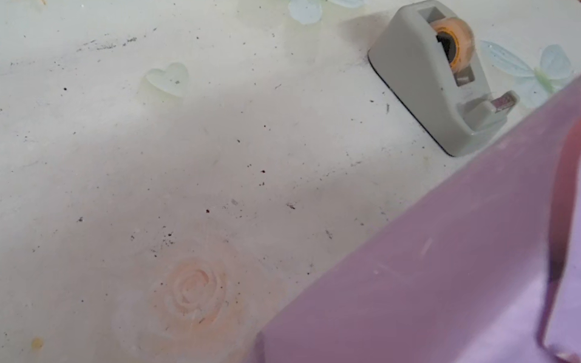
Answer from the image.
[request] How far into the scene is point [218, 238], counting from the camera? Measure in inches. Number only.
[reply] 10.1
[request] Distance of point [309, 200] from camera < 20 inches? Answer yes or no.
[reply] yes
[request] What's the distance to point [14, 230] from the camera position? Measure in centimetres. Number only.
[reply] 21.8
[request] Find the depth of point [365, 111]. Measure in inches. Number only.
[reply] 14.0
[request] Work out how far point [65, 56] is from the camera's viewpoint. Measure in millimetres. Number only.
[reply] 293
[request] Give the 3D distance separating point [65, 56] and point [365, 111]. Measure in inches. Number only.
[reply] 9.5
